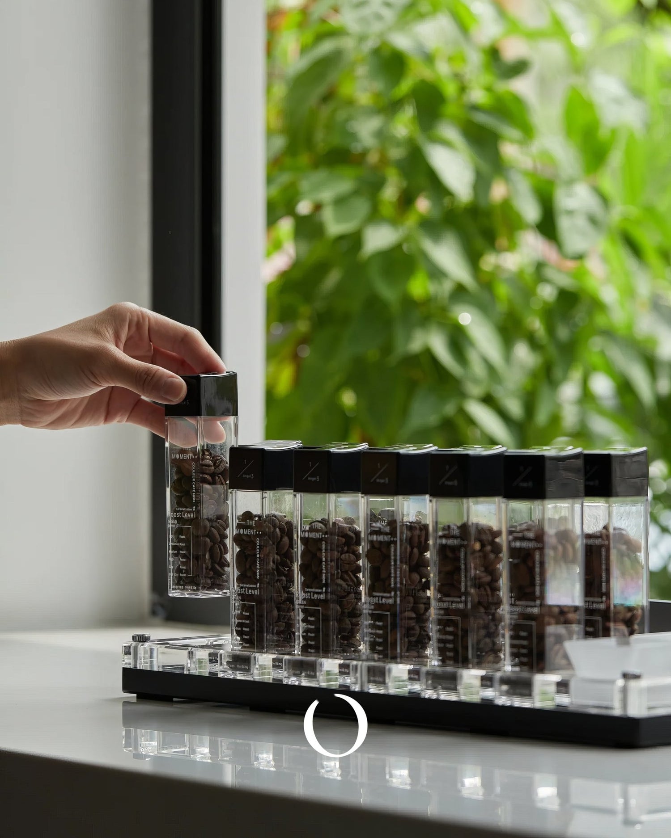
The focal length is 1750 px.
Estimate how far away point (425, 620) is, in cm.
91.0
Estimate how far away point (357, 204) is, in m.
1.44
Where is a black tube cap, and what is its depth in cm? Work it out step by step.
Position in the image: (543, 473)
Edges: (503, 475), (582, 472)
Apparent span = sqrt((582 - 503)**2 + (475 - 472)**2) = 79 px
Actual span ~ 4.0 cm
Depth = focal length * actual span / apparent span = 1750 * 4.0 / 79 = 88.6 cm
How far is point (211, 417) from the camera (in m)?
1.03
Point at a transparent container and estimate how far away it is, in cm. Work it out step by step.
Position in the image: (544, 556)
Edges: (543, 672), (546, 449)
Apparent span = sqrt((546 - 543)**2 + (672 - 449)**2) = 223 px
Actual span ~ 11.1 cm
Depth = focal length * actual span / apparent span = 1750 * 11.1 / 223 = 87.1 cm
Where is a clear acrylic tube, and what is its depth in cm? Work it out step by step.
Position in the image: (199, 503)
Edges: (197, 596), (199, 416)
Apparent span = sqrt((199 - 197)**2 + (596 - 416)**2) = 180 px
Actual span ~ 10.6 cm
Depth = focal length * actual span / apparent span = 1750 * 10.6 / 180 = 103.1 cm
